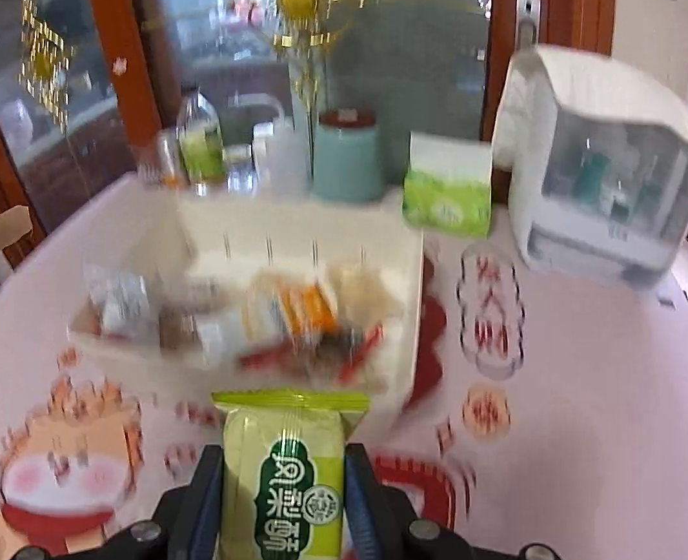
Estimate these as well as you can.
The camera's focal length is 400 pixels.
Of the two, point (190, 389) and the green pastry packet seen at (282, 489), the farther is point (190, 389).
Comparing point (563, 292) and point (437, 167), the smaller distance from the camera belongs to point (563, 292).
The estimated distance from point (190, 389) to the green pastry packet seen at (282, 489) is 24.7 cm.
Point (266, 460) has a depth from the camera of 10.0 cm.
In this photo, of point (328, 151) and point (253, 496), the one closer to the camera is point (253, 496).
The camera sees point (214, 440) at a depth of 31.5 cm.
Point (253, 496) and point (214, 440) sit about 25.1 cm from each other.
